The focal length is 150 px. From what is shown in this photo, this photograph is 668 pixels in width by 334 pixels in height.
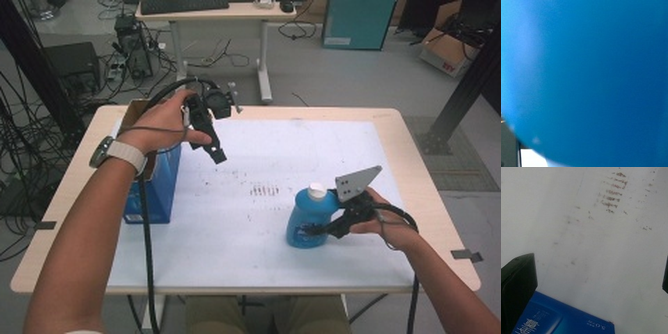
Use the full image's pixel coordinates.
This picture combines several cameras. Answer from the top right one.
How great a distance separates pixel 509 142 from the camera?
64mm

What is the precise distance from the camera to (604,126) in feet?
0.174

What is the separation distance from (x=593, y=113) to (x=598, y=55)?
0.020 metres

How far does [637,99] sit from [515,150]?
0.170 ft

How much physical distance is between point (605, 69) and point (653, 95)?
0.017 m

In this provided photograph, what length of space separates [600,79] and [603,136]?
20mm

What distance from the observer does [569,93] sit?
52mm

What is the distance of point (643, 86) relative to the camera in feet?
0.158

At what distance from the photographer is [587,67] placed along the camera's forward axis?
4.9cm

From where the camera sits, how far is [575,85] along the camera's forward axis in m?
0.051

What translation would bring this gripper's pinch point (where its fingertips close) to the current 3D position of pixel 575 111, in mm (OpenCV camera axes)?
(1, 3, -59)

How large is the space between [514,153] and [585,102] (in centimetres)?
3.6

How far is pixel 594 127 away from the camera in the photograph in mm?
54

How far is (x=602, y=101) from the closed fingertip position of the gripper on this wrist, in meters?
0.063

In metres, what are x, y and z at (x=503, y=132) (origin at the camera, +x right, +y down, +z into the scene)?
(-0.040, 0.024, 0.071)

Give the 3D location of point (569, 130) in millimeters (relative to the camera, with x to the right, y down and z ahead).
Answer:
(-6, 18, 57)

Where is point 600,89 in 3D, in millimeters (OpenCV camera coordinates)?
(5, 2, 50)

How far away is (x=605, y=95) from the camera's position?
0.050 m

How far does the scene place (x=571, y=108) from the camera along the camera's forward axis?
5.3cm
